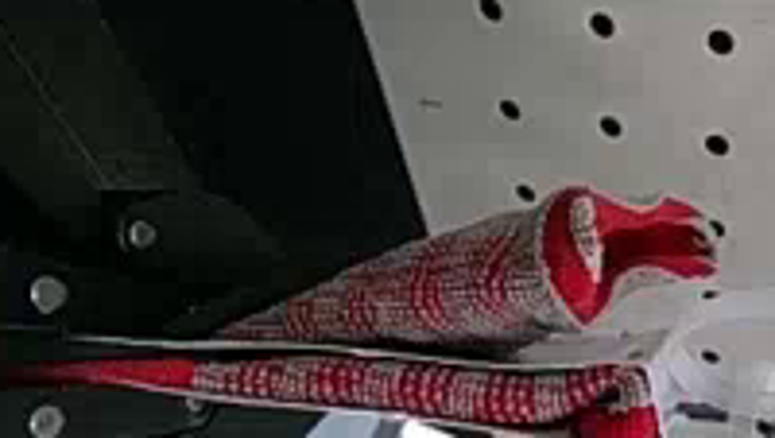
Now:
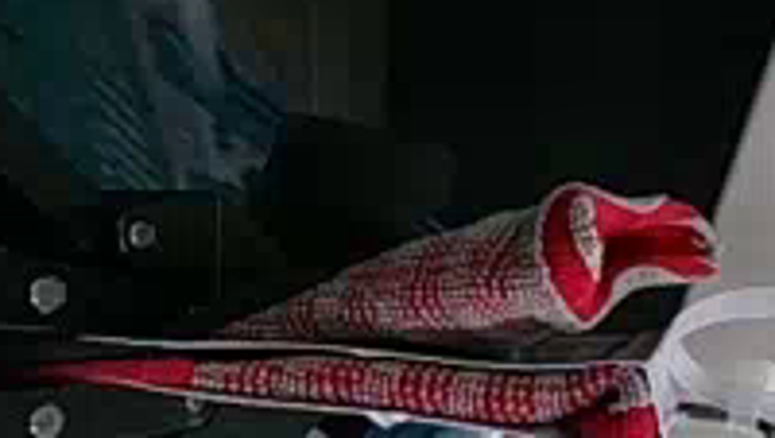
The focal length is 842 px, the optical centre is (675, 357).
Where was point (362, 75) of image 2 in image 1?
[147, 150]
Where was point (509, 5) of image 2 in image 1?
[221, 36]
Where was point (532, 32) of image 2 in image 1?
[253, 55]
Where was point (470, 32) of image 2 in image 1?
[207, 75]
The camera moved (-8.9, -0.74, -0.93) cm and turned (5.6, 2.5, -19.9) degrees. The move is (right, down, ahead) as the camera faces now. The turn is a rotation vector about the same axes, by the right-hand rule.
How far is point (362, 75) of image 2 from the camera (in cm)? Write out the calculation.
Same point in image 1: (147, 150)
Lens distortion: small
With the camera's turn undone = (147, 150) rotated by (-5.6, -2.5, 19.9) degrees = (200, 58)
Shift in x = 200 - 362 = -162 px
Pixels from centre = 200 - 675 = -475 px
Depth = (focal length * move right - pixels from centre * move ahead) / shift = (842 * (-8.9) - (-475) * (-0.93)) / (-162) = (-7493.8 - 441.75) / (-162) = -7935.55 / (-162) = 49.0 cm
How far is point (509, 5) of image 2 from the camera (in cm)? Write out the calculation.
Same point in image 1: (221, 36)
Lens distortion: small
With the camera's turn undone = (221, 36) rotated by (-5.6, -2.5, 19.9) degrees = (314, -17)
Shift in x = 314 - 509 = -195 px
Pixels from centre = 314 - 675 = -361 px
Depth = (focal length * move right - pixels from centre * move ahead) / shift = (842 * (-8.9) - (-361) * (-0.93)) / (-195) = (-7493.8 - 335.73) / (-195) = -7829.53 / (-195) = 40.2 cm
